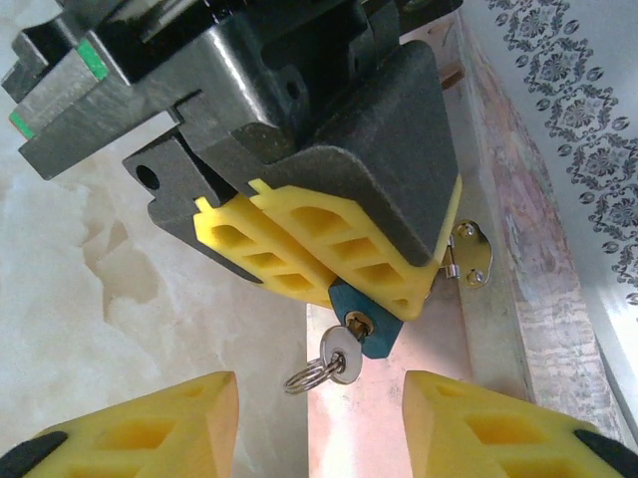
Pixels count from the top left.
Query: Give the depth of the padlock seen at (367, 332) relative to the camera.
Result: roughly 4.1 in
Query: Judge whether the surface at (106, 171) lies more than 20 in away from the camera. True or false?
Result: false
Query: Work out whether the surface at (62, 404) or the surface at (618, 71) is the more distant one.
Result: the surface at (618, 71)
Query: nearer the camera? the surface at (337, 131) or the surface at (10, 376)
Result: the surface at (337, 131)
